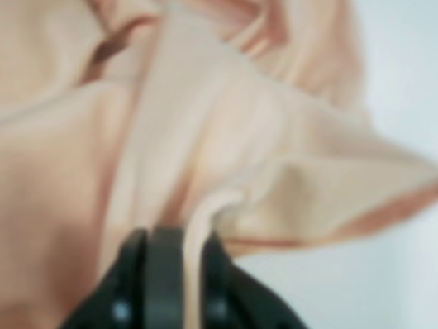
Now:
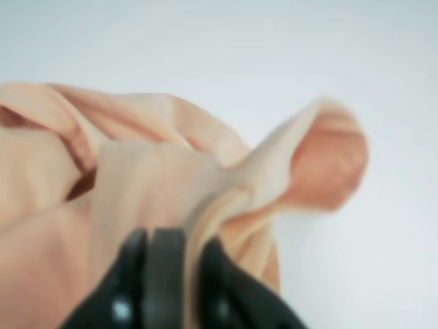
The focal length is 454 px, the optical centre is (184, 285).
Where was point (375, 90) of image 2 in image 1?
out of view
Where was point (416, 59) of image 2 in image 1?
out of view
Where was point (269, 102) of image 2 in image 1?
out of view
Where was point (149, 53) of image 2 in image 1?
out of view
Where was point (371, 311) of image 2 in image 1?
out of view
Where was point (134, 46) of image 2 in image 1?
out of view
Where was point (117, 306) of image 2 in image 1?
on the gripper
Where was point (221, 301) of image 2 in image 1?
on the gripper
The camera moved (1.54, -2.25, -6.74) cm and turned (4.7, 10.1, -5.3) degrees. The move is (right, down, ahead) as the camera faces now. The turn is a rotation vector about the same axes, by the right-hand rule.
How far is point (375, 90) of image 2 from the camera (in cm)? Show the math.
Match in image 1: out of view, so can't triangulate
Estimated depth ≈ 38.6 cm
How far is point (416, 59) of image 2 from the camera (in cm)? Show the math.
Match in image 1: out of view, so can't triangulate
Estimated depth ≈ 40.2 cm
